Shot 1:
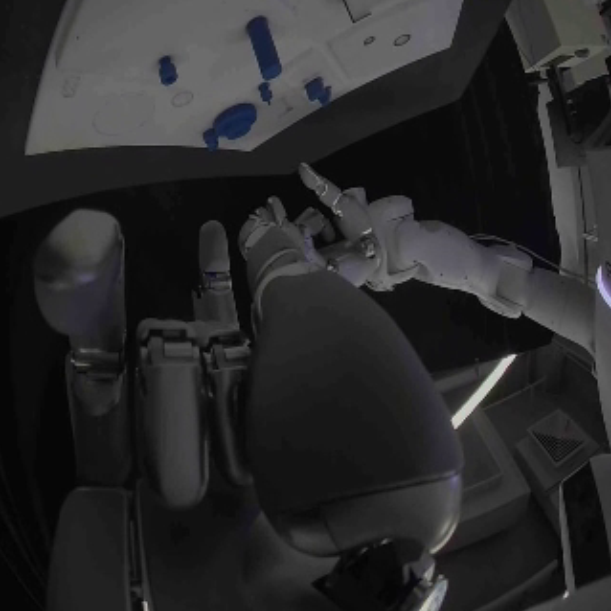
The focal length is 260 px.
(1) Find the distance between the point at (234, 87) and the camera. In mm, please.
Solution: I'd estimate 229 mm.
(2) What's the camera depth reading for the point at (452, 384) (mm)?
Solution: Estimated at 2528 mm.
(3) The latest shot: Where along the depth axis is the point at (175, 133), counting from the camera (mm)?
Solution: 263 mm, roughly.
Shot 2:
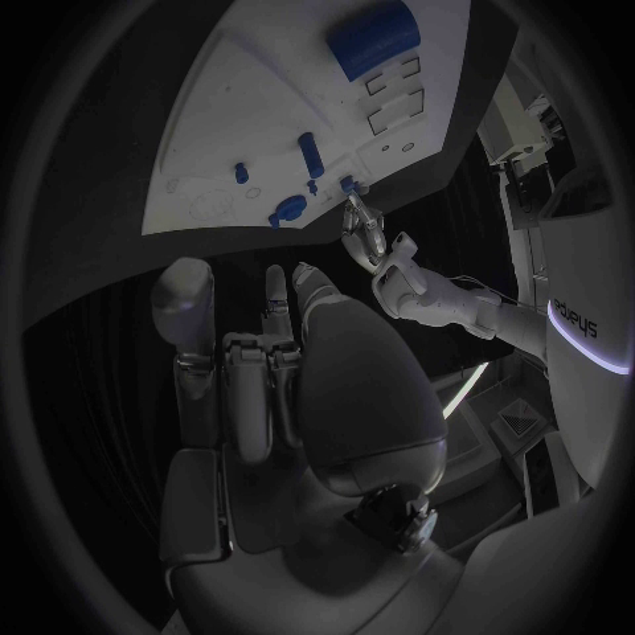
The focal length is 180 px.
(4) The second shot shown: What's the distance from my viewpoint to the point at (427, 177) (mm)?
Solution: Roughly 401 mm from the viewpoint.
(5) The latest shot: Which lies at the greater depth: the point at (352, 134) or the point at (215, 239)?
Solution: The point at (215, 239) is further away.
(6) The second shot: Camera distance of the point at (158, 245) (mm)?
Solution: 205 mm or so.
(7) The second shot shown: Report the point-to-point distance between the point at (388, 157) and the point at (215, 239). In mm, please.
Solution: Best guess: 336 mm.
